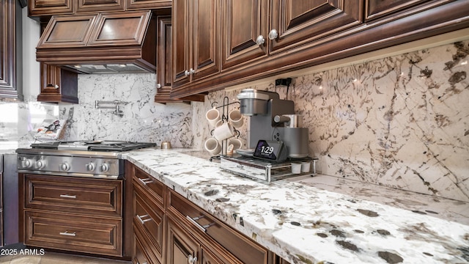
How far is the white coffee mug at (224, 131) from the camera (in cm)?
137.8
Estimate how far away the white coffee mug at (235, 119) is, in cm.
149.3
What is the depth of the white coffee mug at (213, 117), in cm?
162.5
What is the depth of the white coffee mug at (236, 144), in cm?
147.7
